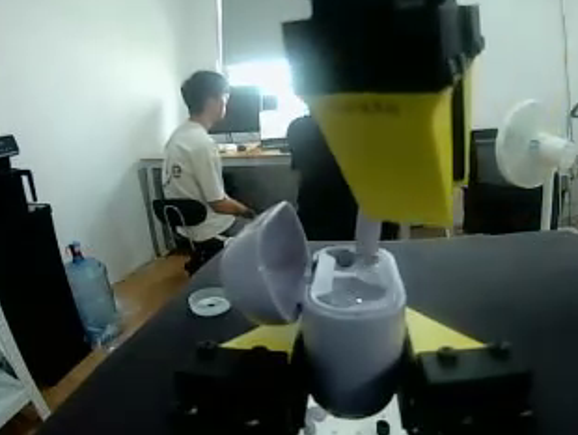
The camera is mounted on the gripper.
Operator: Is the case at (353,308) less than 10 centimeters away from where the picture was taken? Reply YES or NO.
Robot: YES.
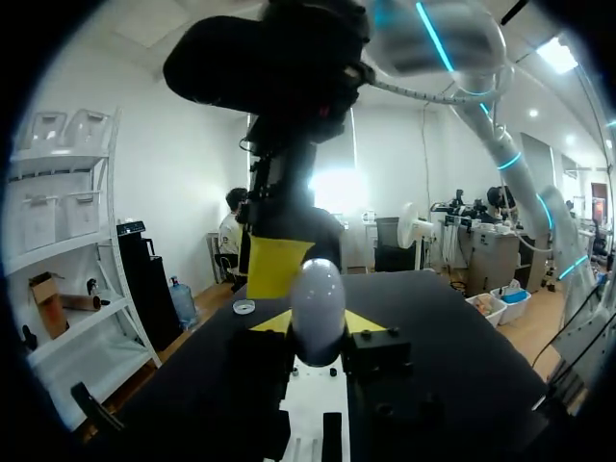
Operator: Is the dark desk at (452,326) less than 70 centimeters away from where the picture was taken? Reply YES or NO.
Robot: YES.
